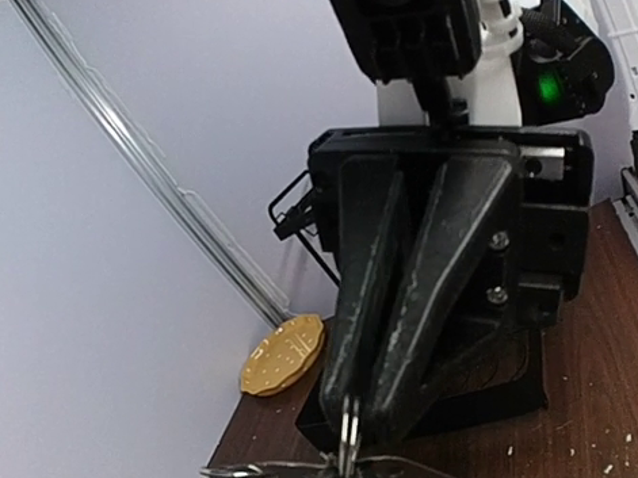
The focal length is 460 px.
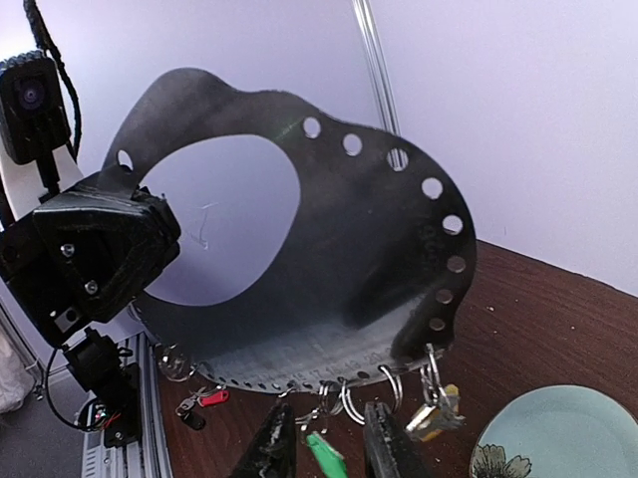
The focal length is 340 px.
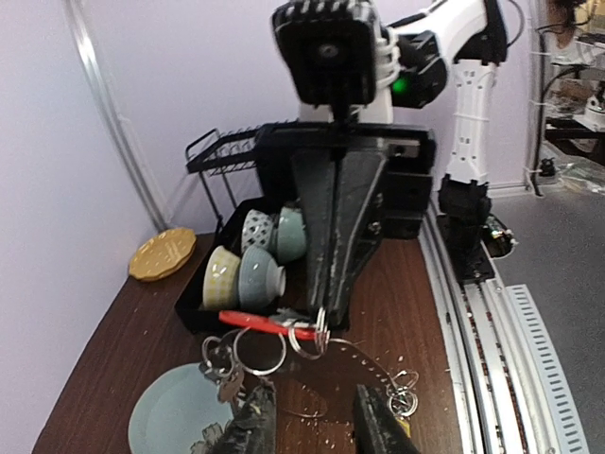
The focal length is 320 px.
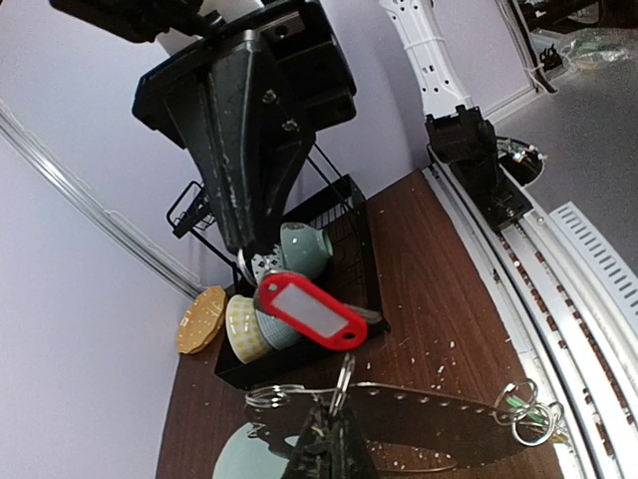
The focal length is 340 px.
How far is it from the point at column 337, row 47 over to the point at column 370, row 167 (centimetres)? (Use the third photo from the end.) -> 76.3
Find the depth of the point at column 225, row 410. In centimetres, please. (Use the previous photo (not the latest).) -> 38.6
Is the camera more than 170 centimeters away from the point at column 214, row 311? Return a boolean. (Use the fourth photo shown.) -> false
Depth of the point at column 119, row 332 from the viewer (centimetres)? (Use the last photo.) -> 65.2
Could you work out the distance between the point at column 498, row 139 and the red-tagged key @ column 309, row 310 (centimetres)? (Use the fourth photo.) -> 56.4
